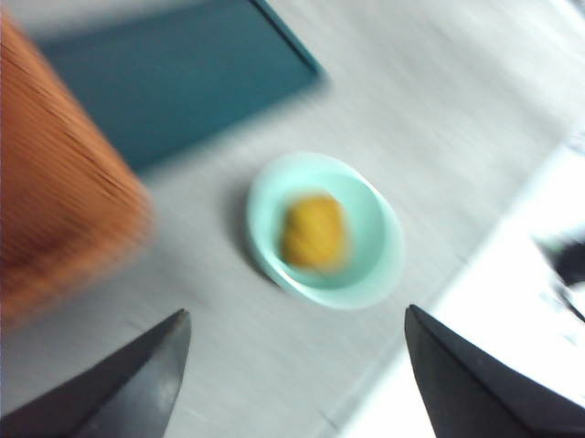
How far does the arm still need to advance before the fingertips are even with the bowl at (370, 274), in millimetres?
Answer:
approximately 197 millimetres
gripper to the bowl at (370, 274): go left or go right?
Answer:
right
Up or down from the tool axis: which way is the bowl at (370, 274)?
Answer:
down
